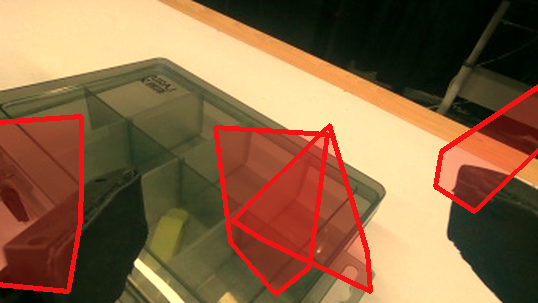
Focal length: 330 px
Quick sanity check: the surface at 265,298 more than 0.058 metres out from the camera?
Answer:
yep
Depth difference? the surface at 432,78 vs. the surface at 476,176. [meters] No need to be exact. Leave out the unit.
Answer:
1.85
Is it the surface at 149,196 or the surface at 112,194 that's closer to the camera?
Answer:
surface at 112,194
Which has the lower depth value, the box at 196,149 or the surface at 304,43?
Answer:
box at 196,149
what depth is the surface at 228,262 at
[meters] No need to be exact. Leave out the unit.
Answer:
0.18
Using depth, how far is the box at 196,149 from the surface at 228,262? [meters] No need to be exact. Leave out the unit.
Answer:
0.07
